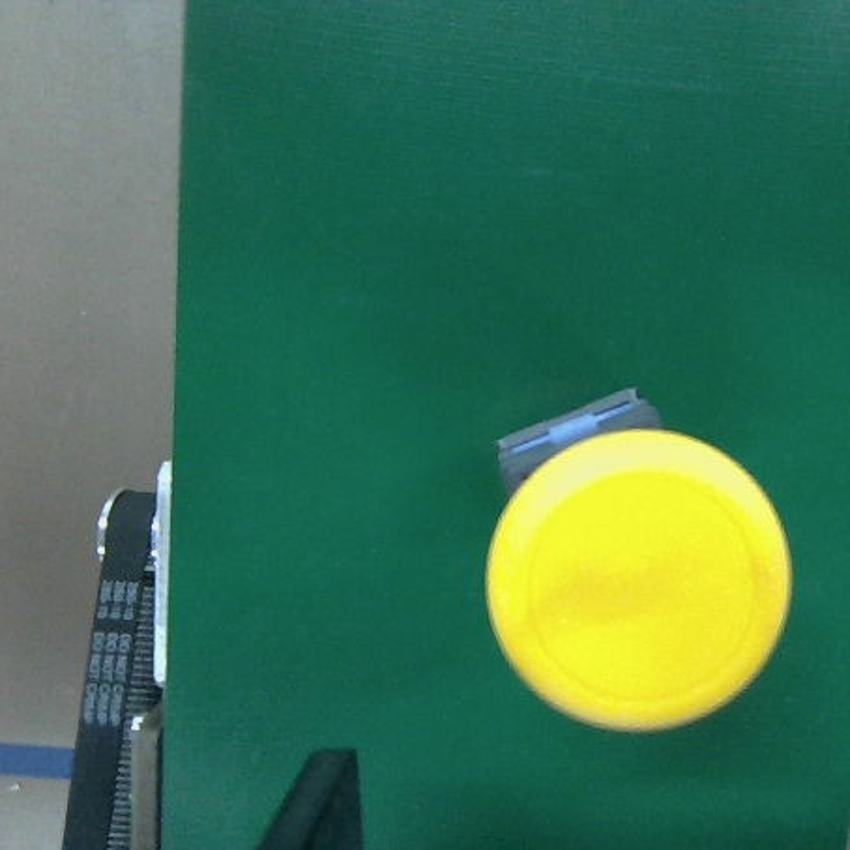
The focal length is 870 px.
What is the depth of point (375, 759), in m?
0.185
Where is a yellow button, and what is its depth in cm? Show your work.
Position in the image: (637, 579)
Edge pixels: (558, 708), (719, 449)
Apparent size = sqrt((719 - 558)^2 + (708 - 449)^2) = 305 px
Actual size: about 5.0 cm
Depth = focal length * actual size / apparent size = 870 * 5.0 / 305 = 14.3 cm
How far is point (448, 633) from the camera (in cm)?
18.2
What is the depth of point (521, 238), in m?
0.172
